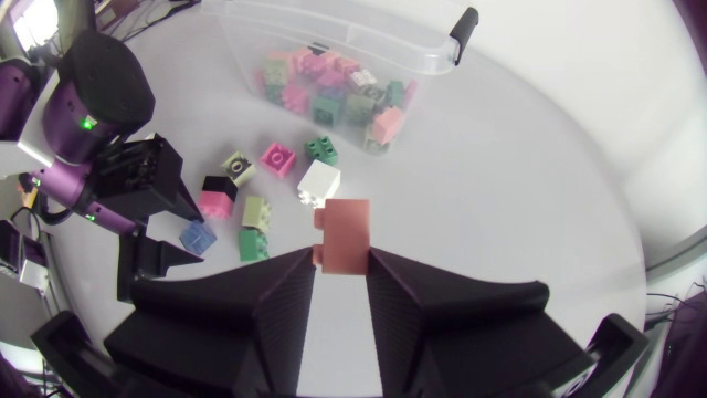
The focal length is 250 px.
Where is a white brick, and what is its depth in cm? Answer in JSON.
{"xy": [319, 180], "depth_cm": 26.3}
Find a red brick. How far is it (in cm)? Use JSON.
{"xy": [348, 227], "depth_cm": 10.3}
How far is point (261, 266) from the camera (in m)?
0.068
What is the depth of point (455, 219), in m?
0.279
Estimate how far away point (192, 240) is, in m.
0.227
